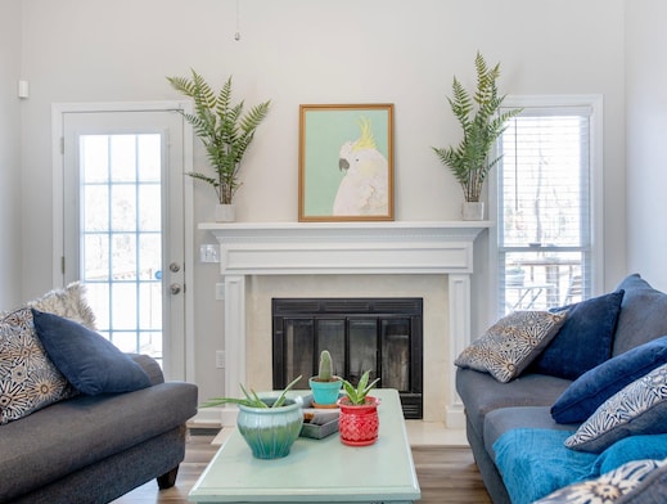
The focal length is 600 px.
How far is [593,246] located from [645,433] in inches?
102

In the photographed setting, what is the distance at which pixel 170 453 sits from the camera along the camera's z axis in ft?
9.55

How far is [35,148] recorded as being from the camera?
13.9 ft

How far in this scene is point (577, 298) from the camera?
404cm

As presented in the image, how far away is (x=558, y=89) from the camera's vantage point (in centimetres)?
396

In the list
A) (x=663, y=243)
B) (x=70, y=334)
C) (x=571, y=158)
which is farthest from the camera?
(x=571, y=158)

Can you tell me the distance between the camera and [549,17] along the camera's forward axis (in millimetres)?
3944

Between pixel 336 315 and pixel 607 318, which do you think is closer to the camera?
pixel 607 318

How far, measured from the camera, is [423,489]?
296 cm

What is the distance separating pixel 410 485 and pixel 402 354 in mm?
2164

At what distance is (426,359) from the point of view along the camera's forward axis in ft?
13.2

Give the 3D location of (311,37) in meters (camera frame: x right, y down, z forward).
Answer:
(-0.15, -1.45, 4.05)

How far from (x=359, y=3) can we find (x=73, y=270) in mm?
2675

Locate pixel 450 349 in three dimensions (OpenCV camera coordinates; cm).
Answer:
(77, 63, 396)

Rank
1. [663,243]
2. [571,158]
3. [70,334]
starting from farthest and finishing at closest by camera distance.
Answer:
[571,158]
[663,243]
[70,334]

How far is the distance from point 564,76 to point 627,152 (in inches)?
25.6

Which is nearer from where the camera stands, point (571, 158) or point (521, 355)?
point (521, 355)

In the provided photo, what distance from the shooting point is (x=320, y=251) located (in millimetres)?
3953

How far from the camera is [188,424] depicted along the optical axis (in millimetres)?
4066

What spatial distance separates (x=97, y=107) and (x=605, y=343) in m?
3.49

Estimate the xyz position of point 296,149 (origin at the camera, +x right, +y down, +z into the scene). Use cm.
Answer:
(-25, -69, 409)

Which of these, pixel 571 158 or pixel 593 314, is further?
pixel 571 158

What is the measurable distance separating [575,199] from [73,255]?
11.3ft
